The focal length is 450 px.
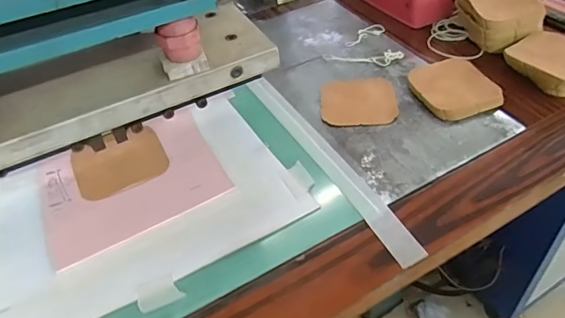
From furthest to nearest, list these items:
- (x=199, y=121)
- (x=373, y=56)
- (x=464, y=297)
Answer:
(x=464, y=297), (x=373, y=56), (x=199, y=121)

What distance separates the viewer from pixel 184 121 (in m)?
0.473

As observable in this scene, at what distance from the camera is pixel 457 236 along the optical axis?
1.194 feet

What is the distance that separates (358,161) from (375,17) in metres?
0.277

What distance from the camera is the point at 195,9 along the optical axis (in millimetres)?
320

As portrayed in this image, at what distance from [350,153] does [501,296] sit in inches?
28.96

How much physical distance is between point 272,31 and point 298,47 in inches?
2.47

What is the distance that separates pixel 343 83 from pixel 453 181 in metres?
0.173

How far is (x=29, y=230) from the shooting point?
1.298 ft

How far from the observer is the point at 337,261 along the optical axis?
0.348m

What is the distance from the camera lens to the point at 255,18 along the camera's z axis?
25.02 inches

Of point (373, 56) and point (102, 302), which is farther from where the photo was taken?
point (373, 56)

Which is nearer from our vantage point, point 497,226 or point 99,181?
point 497,226

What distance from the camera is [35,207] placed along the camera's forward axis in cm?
41.2

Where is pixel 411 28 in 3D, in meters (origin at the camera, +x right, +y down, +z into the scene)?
(0.169, -0.170, 0.574)

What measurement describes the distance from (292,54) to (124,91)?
0.842 ft

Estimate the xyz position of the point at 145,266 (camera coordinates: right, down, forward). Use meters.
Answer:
(-0.104, 0.082, 0.358)

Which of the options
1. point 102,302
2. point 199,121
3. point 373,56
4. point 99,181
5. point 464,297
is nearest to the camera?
point 102,302

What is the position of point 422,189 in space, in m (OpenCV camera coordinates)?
(0.122, 0.026, 0.387)

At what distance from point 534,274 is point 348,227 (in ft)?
2.352

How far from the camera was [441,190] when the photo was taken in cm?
38.3

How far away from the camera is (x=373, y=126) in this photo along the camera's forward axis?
1.483ft

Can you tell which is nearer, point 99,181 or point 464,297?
point 99,181
